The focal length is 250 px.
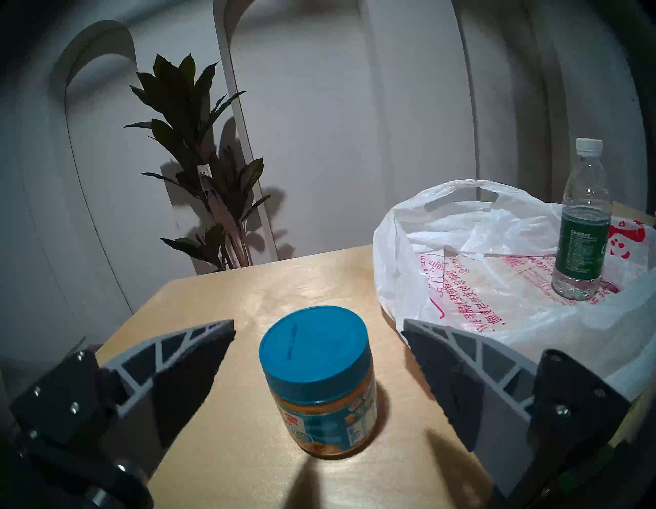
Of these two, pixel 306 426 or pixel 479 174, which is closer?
pixel 306 426

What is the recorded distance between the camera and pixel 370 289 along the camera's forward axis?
372 mm

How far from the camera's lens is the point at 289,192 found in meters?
1.579

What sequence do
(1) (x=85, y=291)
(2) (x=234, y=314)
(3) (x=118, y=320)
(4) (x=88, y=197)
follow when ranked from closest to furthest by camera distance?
(2) (x=234, y=314) → (4) (x=88, y=197) → (1) (x=85, y=291) → (3) (x=118, y=320)

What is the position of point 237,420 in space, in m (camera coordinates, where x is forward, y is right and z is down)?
(0.208, -0.077, 0.151)

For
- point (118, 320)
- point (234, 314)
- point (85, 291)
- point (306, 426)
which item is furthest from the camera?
point (118, 320)

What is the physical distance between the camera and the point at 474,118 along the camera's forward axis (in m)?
1.450

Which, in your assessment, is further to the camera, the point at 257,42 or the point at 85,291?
the point at 85,291

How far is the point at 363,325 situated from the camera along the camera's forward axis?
0.543ft

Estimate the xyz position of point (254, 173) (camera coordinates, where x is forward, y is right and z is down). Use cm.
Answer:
(127.5, -36.0, -41.4)

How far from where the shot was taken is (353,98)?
4.576 feet

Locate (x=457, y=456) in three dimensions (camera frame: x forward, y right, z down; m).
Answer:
(0.144, 0.092, 0.140)

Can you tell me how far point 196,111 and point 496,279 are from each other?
130.2cm

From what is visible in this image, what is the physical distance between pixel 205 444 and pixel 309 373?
0.144 m

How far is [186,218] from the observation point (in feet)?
4.661

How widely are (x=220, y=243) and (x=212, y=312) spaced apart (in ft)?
2.883

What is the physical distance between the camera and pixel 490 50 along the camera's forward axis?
50.98 inches

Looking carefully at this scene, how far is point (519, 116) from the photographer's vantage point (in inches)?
56.56

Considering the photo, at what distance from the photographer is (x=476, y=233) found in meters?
0.400

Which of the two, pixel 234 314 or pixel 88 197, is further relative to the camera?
pixel 88 197

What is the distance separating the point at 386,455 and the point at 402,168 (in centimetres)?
141.9

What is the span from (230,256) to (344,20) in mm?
1533

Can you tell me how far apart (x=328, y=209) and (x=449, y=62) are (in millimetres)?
1092
